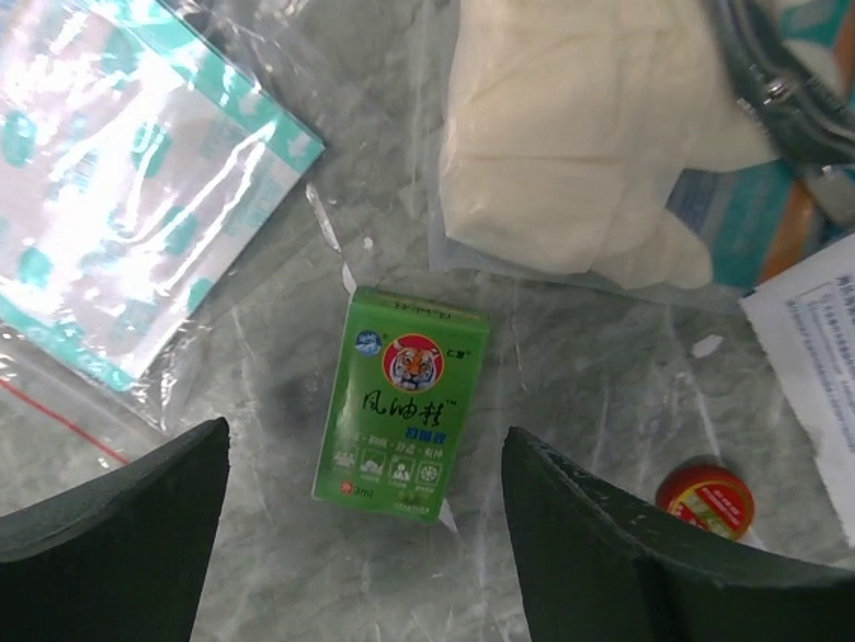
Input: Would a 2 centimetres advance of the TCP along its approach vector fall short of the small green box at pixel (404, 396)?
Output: no
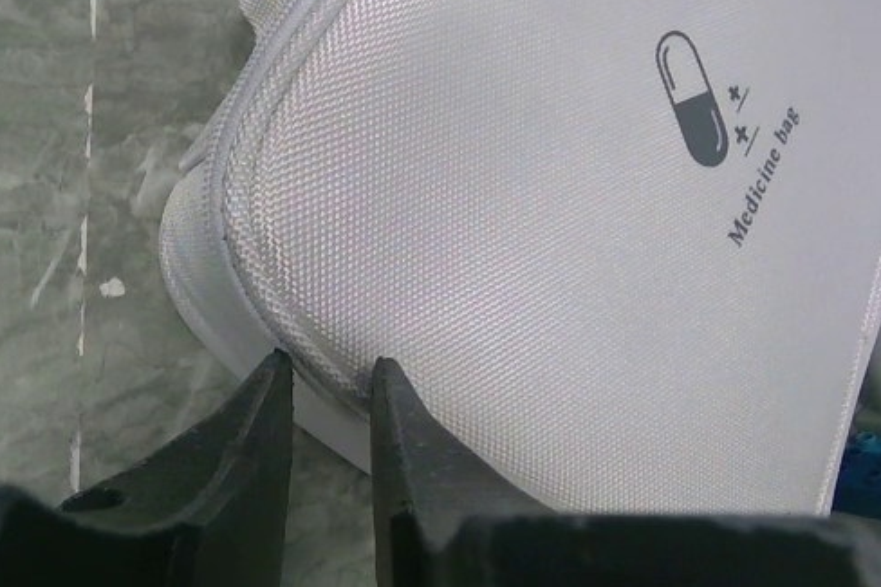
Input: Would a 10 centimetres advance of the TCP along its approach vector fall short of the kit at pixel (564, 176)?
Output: no
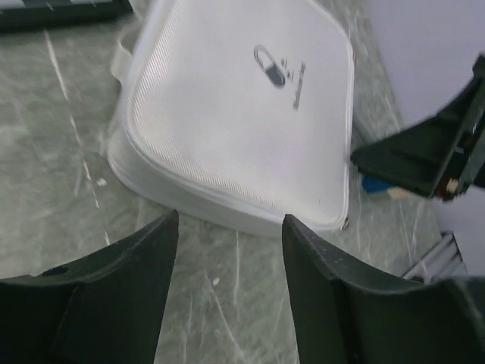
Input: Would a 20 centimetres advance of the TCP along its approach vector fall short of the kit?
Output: no
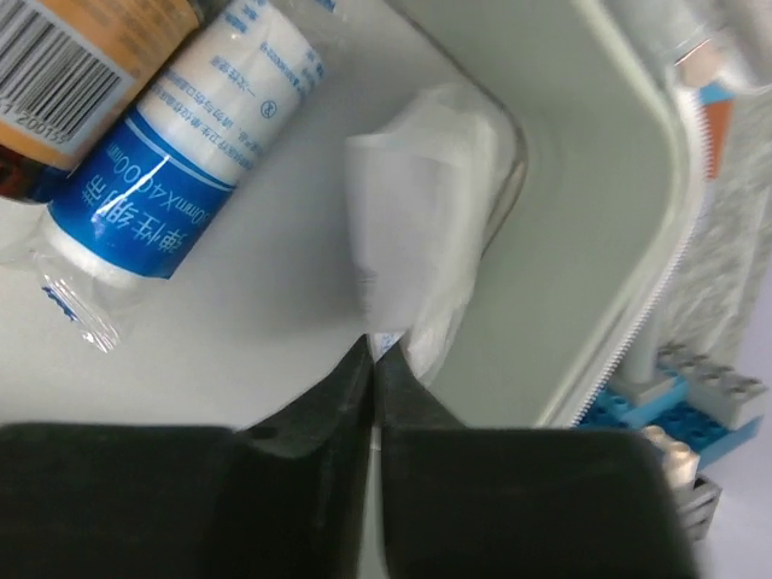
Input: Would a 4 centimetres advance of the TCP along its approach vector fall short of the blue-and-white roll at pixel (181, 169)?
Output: no
